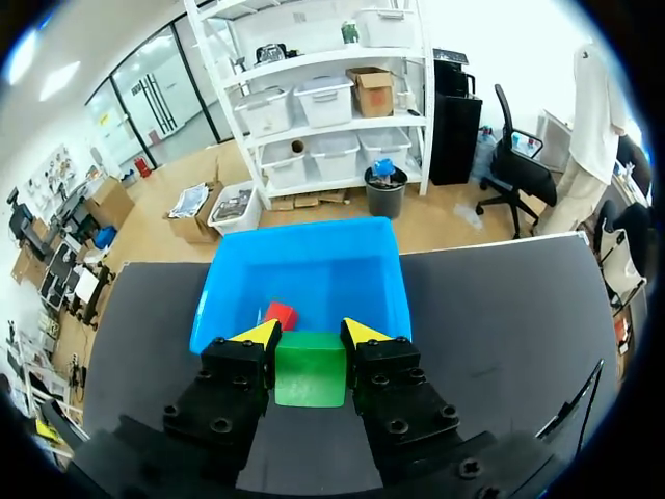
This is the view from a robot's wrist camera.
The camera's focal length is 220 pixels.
is the spot at [388, 357] further away than 0.1 m from cam
no

How far is the spot at [191, 200] away from the spot at [162, 294]?
1.34 m

I'd like the distance from the camera to the spot at [189, 241].
1.47 m

Out of the spot at [162, 294] and the spot at [357, 367], which is closer in?
the spot at [357, 367]

The spot at [188, 166] or the spot at [348, 203]: which one is farther away from the camera?
the spot at [188, 166]

Please tell me the depth of the spot at [191, 200] as seen from the camera.
1.42 m

